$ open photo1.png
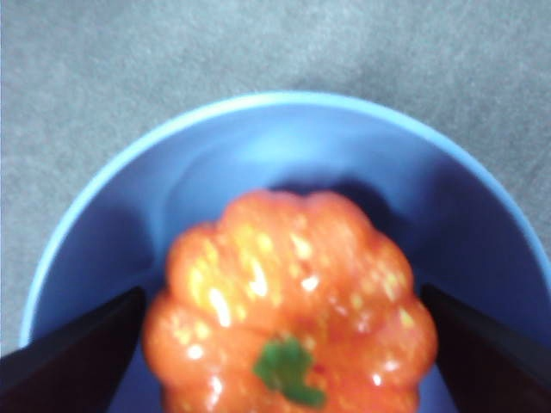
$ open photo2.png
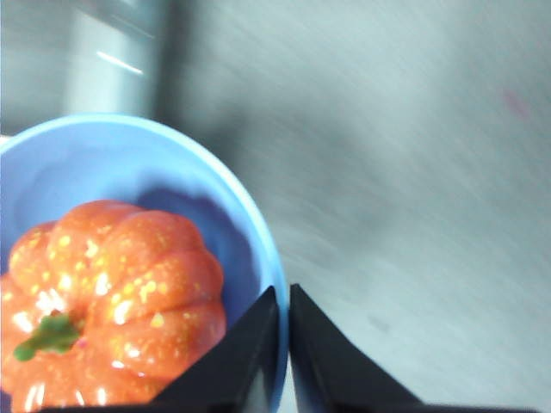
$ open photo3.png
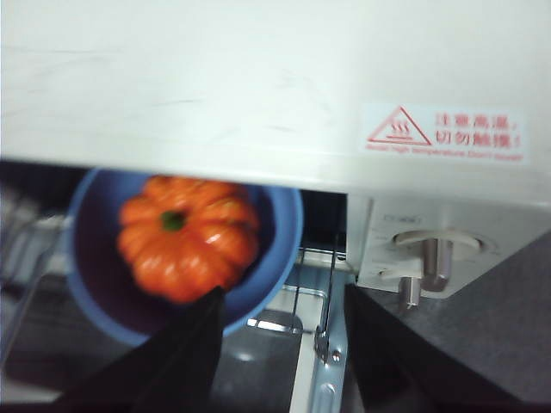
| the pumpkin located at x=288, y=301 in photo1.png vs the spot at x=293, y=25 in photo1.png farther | the spot at x=293, y=25 in photo1.png |
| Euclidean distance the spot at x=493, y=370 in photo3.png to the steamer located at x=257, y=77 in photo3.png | 27.2 centimetres |
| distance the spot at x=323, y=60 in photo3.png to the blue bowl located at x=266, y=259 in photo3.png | 11.7 centimetres |
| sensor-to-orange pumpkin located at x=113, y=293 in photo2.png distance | 11.0 centimetres |
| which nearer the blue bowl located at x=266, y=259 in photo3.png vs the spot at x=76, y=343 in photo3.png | the blue bowl located at x=266, y=259 in photo3.png |
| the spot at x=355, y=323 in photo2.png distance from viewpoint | 20.5 centimetres |
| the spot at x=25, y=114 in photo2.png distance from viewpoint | 26.1 centimetres |
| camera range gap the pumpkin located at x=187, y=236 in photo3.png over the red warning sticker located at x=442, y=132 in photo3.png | 7.1 centimetres |
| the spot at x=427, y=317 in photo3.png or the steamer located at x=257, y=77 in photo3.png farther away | the spot at x=427, y=317 in photo3.png |
